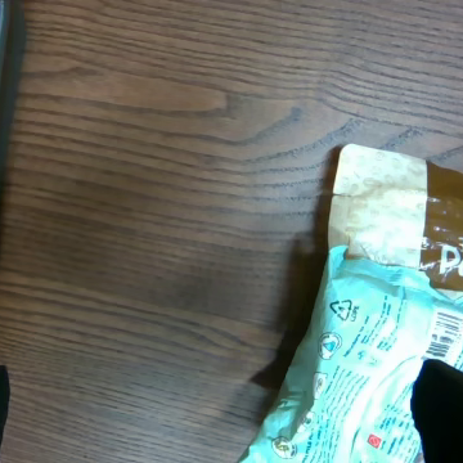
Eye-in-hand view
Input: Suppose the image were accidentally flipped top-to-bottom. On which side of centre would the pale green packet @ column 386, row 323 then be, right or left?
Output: right
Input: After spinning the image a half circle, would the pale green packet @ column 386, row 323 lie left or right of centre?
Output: left
